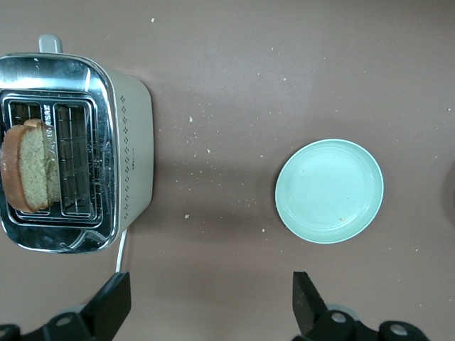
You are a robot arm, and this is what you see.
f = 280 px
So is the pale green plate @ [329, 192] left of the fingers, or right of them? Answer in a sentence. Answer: To reach the pale green plate @ [329, 192], the hand has to go right.
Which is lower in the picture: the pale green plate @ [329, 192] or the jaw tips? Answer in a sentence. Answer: In the picture, the jaw tips appear lower than the pale green plate @ [329, 192].
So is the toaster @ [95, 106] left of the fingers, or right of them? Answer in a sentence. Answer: To reach the toaster @ [95, 106], the hand has to go left.
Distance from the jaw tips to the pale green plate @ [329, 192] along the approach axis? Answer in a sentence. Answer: Only counting the approach direction, the pale green plate @ [329, 192] is forward of the fingertip plane by 0.356 metres.
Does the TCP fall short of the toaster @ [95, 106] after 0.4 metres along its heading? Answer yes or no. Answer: No
